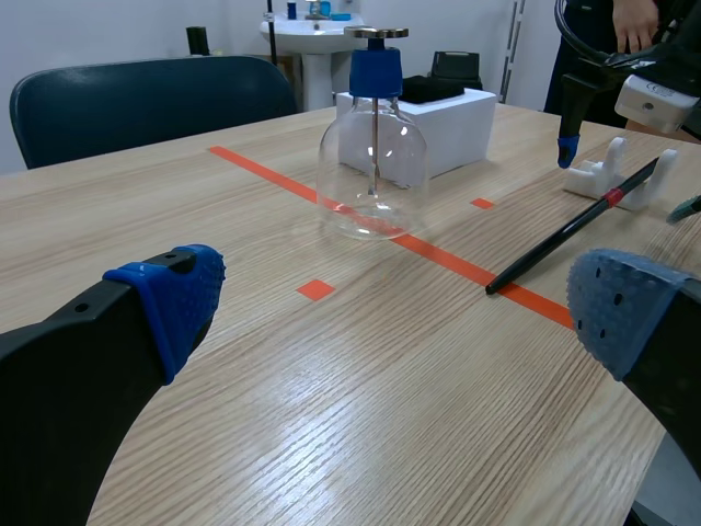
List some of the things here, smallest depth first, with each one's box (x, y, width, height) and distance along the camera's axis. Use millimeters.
- clear glass bottle: [317, 37, 111, 202], 337 mm
- white pen holder: [564, 137, 114, 74], 444 mm
- white box: [336, 89, 160, 89], 479 mm
- black cloth: [399, 76, 65, 28], 479 mm
- dark blue chair: [10, 56, 286, 113], 580 mm
- white sink: [260, 14, 107, 97], 1486 mm

